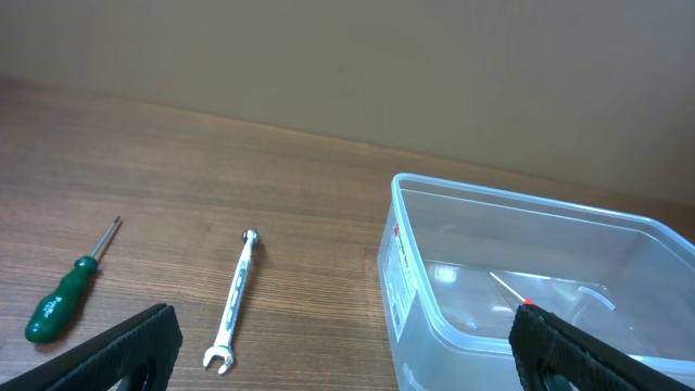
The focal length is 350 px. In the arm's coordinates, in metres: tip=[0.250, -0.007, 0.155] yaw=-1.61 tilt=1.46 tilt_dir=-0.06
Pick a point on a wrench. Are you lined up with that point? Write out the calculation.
Wrench: pixel (220, 349)
Where the gripper would land, going straight down: below the picture
Error right in the picture ≈ -0.054 m
Error up in the picture ≈ 0.088 m
Picture right, in the arm's axes = (cos(yaw), sin(yaw)) = (cos(-1.61), sin(-1.61)) = (-0.039, -0.999)
Picture up, in the arm's axes = (-sin(yaw), cos(yaw)) = (0.999, -0.039)
Move = error right × picture right + error up × picture up = -0.054 × (-0.039, -0.999) + 0.088 × (0.999, -0.039) = (0.090, 0.051) m
Target = tip + move = (0.250, -0.007) + (0.090, 0.051) = (0.340, 0.044) m
Distance to move = √(0.090² + 0.051²) = 0.103 m
Lined up (within 0.02 m)? 0.103 ≥ 0.02, so no
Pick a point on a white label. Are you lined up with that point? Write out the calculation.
White label: pixel (399, 273)
Where the gripper would land, going straight down: below the picture
Error right in the picture ≈ 0.064 m
Error up in the picture ≈ 0.135 m
Picture right, in the arm's axes = (cos(yaw), sin(yaw)) = (cos(-1.61), sin(-1.61)) = (-0.039, -0.999)
Picture up, in the arm's axes = (-sin(yaw), cos(yaw)) = (0.999, -0.039)
Move = error right × picture right + error up × picture up = 0.064 × (-0.039, -0.999) + 0.135 × (0.999, -0.039) = (0.132, -0.069) m
Target = tip + move = (0.250, -0.007) + (0.132, -0.069) = (0.382, -0.076) m
Distance to move = √(0.132² + (-0.069)²) = 0.149 m
Lined up (within 0.02 m)? 0.149 ≥ 0.02, so no
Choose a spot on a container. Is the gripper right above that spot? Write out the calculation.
Container: pixel (489, 248)
Where the gripper would land, going straight down: below the picture
Error right in the picture ≈ 0.186 m
Error up in the picture ≈ 0.228 m
Picture right, in the arm's axes = (cos(yaw), sin(yaw)) = (cos(-1.61), sin(-1.61)) = (-0.039, -0.999)
Picture up, in the arm's axes = (-sin(yaw), cos(yaw)) = (0.999, -0.039)
Move = error right × picture right + error up × picture up = 0.186 × (-0.039, -0.999) + 0.228 × (0.999, -0.039) = (0.221, -0.195) m
Target = tip + move = (0.250, -0.007) + (0.221, -0.195) = (0.471, -0.202) m
Distance to move = √(0.221² + (-0.195)²) = 0.295 m
Lined up (within 0.02 m)? 0.295 ≥ 0.02, so no
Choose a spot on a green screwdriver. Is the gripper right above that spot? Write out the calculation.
Green screwdriver: pixel (57, 308)
Where the gripper would land, going straight down: below the picture
Error right in the picture ≈ -0.169 m
Error up in the picture ≈ 0.097 m
Picture right, in the arm's axes = (cos(yaw), sin(yaw)) = (cos(-1.61), sin(-1.61)) = (-0.039, -0.999)
Picture up, in the arm's axes = (-sin(yaw), cos(yaw)) = (0.999, -0.039)
Move = error right × picture right + error up × picture up = -0.169 × (-0.039, -0.999) + 0.097 × (0.999, -0.039) = (0.103, 0.165) m
Target = tip + move = (0.250, -0.007) + (0.103, 0.165) = (0.353, 0.158) m
Distance to move = √(0.103² + 0.165²) = 0.195 m
Lined up (within 0.02 m)? 0.195 ≥ 0.02, so no
